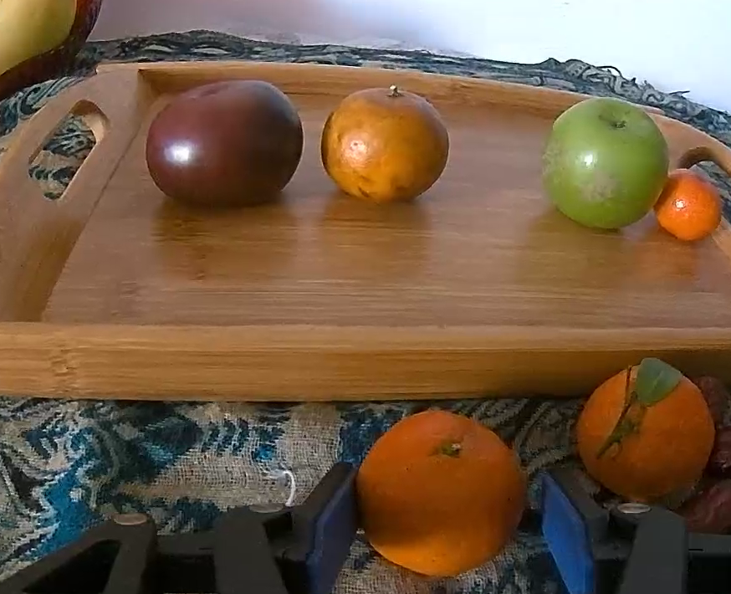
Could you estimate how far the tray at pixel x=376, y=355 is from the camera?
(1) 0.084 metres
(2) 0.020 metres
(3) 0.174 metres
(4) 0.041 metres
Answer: (3)
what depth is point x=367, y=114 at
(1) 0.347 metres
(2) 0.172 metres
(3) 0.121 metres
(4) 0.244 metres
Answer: (4)
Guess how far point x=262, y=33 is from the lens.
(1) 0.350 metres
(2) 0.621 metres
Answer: (2)
